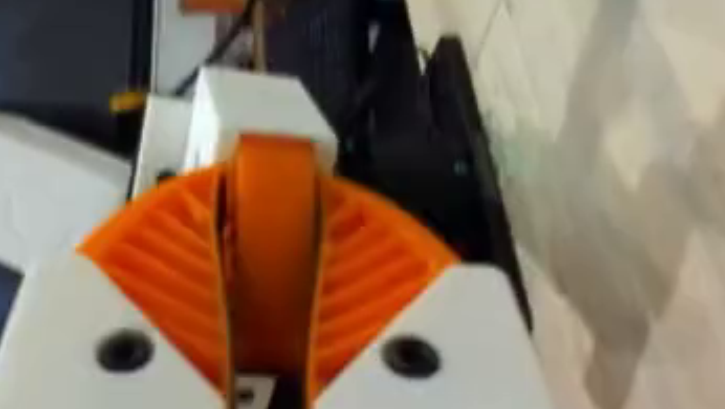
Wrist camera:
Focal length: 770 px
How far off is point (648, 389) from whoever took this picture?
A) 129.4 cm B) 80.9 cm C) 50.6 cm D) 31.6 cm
D) 31.6 cm

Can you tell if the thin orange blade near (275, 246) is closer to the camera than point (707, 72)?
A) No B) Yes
B) Yes

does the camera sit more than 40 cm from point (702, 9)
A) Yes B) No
B) No

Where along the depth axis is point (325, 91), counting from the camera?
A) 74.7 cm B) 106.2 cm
A) 74.7 cm

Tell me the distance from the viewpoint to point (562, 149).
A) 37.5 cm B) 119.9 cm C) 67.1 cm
A) 37.5 cm

